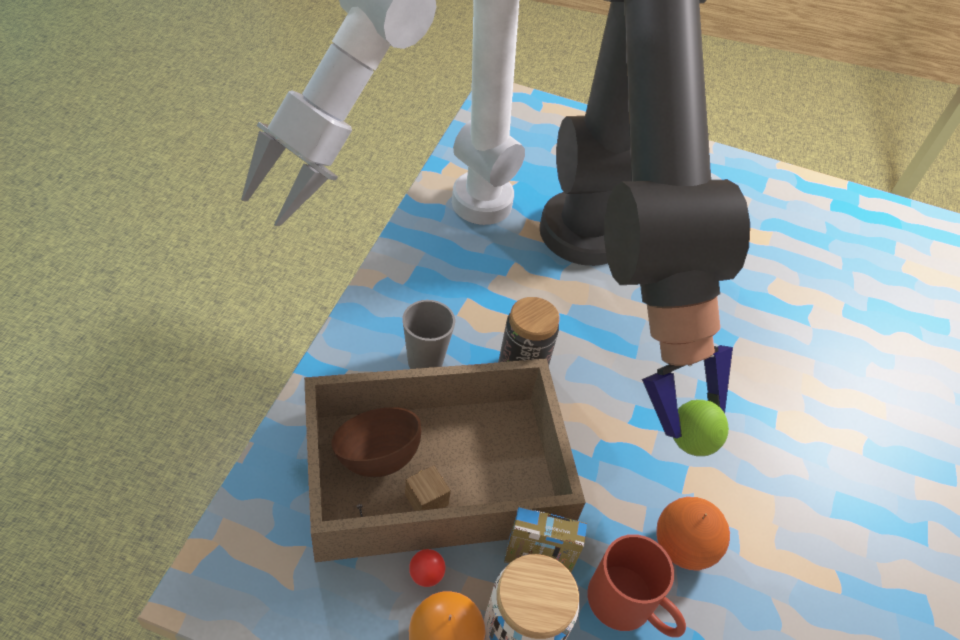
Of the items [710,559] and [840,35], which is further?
[840,35]

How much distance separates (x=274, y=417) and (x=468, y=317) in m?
0.304

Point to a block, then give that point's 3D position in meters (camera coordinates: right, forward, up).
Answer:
(427,490), at (-0.060, 0.929, -0.195)

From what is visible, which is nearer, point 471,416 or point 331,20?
point 471,416

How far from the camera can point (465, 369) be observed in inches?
39.42

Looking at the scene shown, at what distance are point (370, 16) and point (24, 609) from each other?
4.575 feet

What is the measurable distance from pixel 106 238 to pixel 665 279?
1866 millimetres

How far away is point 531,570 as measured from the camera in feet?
2.658

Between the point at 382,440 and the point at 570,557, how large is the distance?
0.895 feet

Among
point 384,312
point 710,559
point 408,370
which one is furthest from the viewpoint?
point 384,312

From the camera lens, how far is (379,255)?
1211 mm

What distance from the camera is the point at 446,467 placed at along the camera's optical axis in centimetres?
99.3

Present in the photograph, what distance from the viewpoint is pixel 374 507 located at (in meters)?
0.950

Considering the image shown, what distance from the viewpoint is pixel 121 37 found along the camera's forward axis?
283.6cm

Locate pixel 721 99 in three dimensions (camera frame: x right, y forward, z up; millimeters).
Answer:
(885, 2973, 808)

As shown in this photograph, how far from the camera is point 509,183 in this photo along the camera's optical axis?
1.292 m

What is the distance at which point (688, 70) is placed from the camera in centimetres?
86.5

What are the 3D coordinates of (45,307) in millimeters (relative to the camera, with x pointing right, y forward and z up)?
(-1107, 2067, 32)

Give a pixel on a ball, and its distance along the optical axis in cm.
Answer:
[427,568], 87.4 cm
